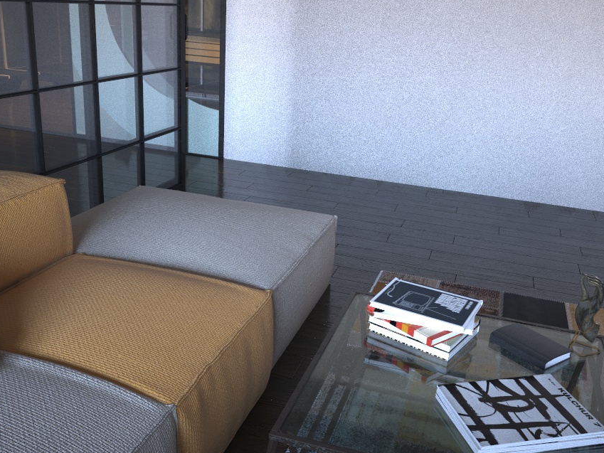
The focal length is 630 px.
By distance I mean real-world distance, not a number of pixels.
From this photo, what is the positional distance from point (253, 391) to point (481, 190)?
3173 mm

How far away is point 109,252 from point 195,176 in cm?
238

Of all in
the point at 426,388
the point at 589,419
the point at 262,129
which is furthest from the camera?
the point at 262,129

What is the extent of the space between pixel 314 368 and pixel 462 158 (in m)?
3.35

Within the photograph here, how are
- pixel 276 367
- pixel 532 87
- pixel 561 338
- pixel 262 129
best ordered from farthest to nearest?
pixel 262 129, pixel 532 87, pixel 276 367, pixel 561 338

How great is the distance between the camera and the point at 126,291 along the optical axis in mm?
1899

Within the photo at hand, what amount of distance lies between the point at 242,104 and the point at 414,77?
1.37 metres

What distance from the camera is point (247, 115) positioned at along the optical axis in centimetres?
502

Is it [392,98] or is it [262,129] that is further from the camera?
[262,129]

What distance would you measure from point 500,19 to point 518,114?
663mm

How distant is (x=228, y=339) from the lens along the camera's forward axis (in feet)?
5.85

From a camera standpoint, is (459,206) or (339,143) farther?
(339,143)

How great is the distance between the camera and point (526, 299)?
2.95m

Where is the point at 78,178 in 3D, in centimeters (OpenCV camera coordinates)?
(-111, -24, 318)

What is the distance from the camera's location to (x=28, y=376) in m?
1.47

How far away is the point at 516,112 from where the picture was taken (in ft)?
14.4

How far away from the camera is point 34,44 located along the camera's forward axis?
2.73 meters

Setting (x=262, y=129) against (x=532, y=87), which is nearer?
(x=532, y=87)

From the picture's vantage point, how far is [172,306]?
1.85 meters

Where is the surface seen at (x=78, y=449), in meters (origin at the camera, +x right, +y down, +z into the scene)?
(-0.45, 0.45, 1.29)

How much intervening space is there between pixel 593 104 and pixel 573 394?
128 inches

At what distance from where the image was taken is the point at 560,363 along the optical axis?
65.2 inches

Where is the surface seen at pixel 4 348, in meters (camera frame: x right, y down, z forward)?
(-0.75, 0.31, 1.61)
